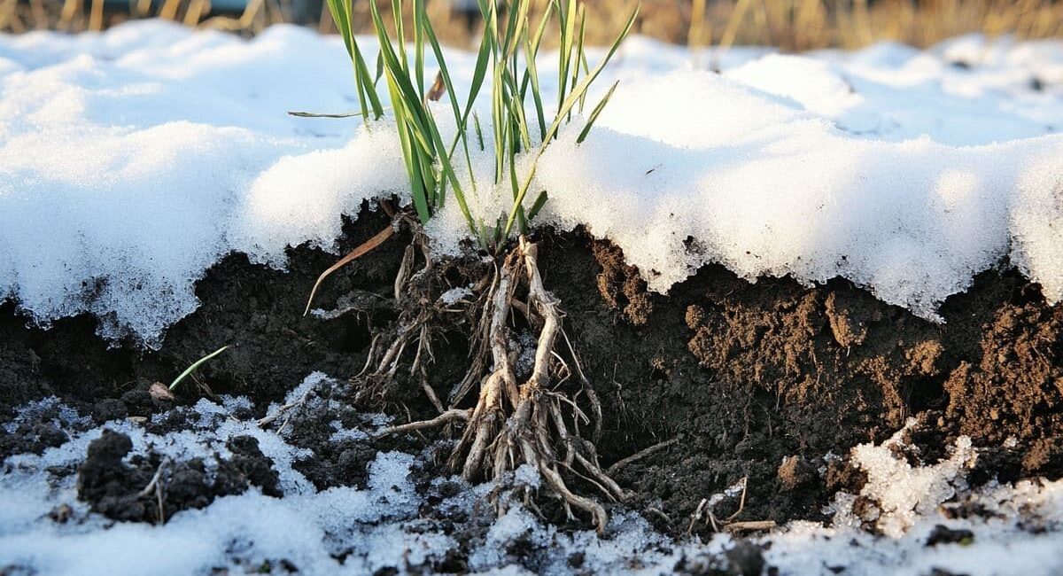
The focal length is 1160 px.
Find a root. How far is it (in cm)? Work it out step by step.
Pixel: (495, 372)
Edges: (402, 261), (606, 523)
Span in pixels = sqrt((606 - 402)^2 + (523 - 261)^2) = 332 px
Physical span: about 14.0 cm
Distance from the camera = focal length * physical span / span in pixels = 1160 * 14.0 / 332 = 48.9 cm
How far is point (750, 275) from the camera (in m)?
0.477
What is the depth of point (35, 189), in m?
0.526
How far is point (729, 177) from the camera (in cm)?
49.4
